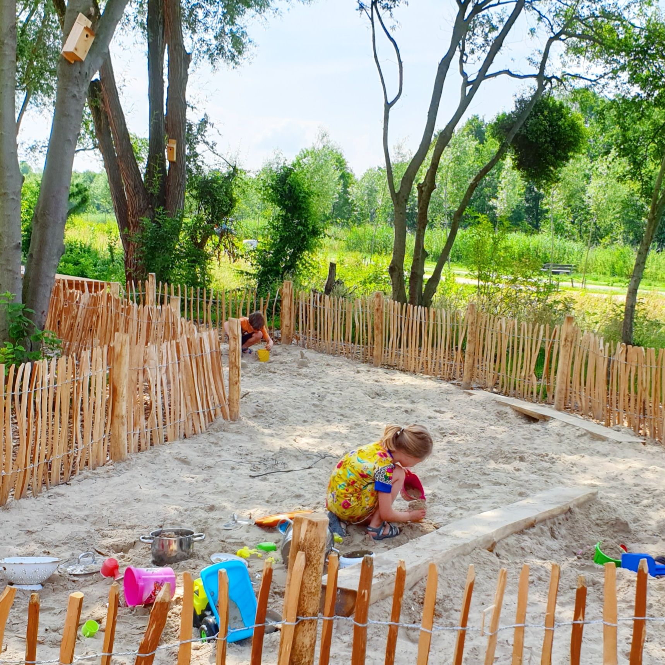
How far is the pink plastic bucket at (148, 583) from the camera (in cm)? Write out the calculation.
Edge pixels: (123, 586), (175, 586)
Real span ≈ 24.0 cm
Span in the image = 175 - 123 = 52 px
Focal length ≈ 670 px
Distance = focal length * real span / span in the image = 670 * 24.0 / 52 = 309.2 cm
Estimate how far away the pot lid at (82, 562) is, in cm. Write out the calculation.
Edge pixels: (59, 567), (102, 561)
Real span ≈ 22.6 cm
Span in the image = sqrt((102 - 59)^2 + (567 - 561)^2) = 43 px
Distance = focal length * real span / span in the image = 670 * 22.6 / 43 = 352.1 cm
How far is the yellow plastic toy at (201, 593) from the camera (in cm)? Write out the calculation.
Edge pixels: (201, 577), (200, 614)
Real span ≈ 16.0 cm
Span in the image = sqrt((201 - 200)^2 + (614 - 577)^2) = 37 px
Distance = focal length * real span / span in the image = 670 * 16.0 / 37 = 289.7 cm
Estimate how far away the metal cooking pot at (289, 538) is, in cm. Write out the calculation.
Edge pixels: (280, 542), (334, 542)
Real span ≈ 27.9 cm
Span in the image = 334 - 280 = 54 px
Distance = focal length * real span / span in the image = 670 * 27.9 / 54 = 346.2 cm
